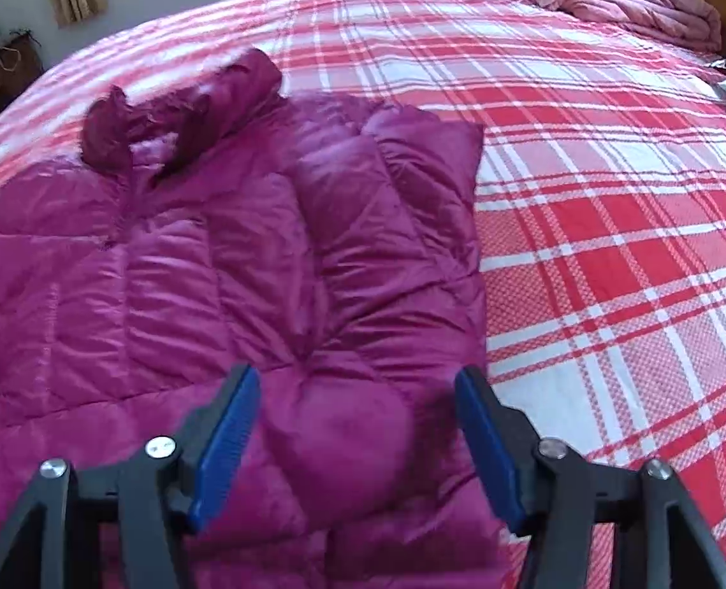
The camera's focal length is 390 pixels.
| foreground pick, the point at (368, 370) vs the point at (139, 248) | The point at (368, 370). |
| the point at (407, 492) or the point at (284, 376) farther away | The point at (284, 376). |
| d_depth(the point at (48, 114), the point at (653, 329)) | 31 centimeters. |
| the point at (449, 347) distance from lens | 13 centimeters. |
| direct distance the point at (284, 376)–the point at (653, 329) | 18 centimeters. |
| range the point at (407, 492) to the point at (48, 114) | 77 centimeters. |
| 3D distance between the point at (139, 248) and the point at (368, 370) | 14 centimeters. |
